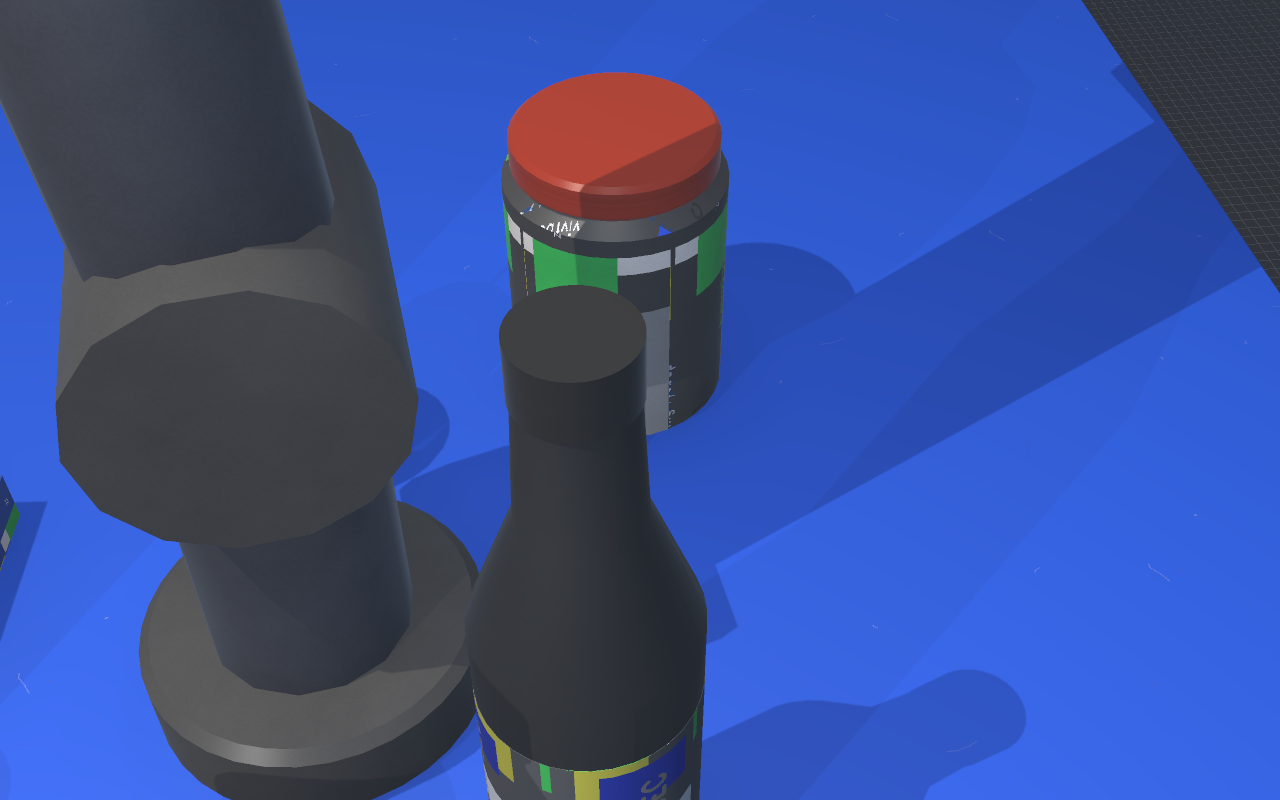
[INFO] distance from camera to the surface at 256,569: 42.1 centimeters
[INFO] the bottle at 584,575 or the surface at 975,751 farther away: the surface at 975,751
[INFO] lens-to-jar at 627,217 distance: 51.5 centimeters
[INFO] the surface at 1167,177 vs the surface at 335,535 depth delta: 30.2 centimeters
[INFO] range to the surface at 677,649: 34.2 centimeters
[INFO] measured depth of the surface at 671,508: 56.8 centimeters
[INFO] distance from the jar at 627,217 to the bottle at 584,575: 22.0 centimeters
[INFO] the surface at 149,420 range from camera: 35.4 centimeters
